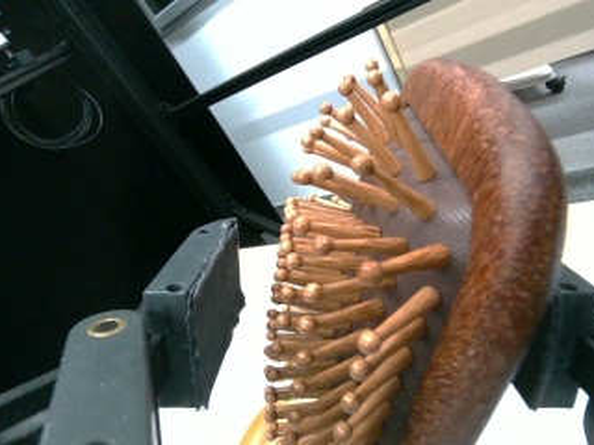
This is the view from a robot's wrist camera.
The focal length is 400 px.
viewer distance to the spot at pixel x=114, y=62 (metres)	1.257
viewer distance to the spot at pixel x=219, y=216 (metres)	1.527
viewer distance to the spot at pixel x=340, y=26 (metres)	0.921
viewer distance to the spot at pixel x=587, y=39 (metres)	1.023
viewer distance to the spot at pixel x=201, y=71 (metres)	1.506
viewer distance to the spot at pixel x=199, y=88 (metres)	1.555
